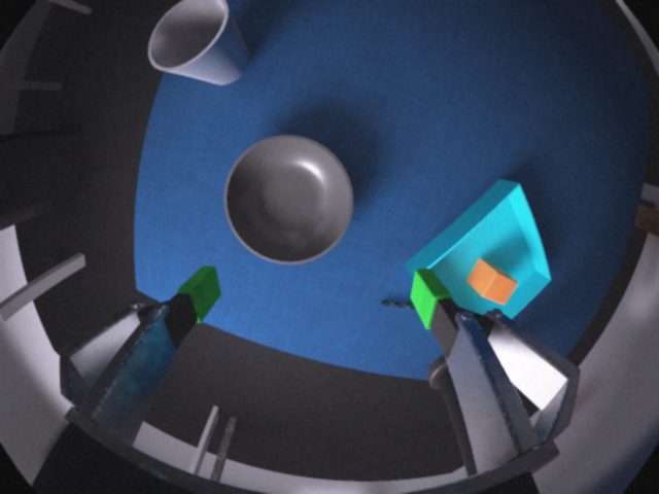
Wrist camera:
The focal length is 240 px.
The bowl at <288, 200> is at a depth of 24 cm.
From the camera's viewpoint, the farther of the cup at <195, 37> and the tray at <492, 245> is the tray.
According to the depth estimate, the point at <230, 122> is 22 cm from the camera.
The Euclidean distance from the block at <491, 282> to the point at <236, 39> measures 36 cm.
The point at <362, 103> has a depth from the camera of 21 cm.
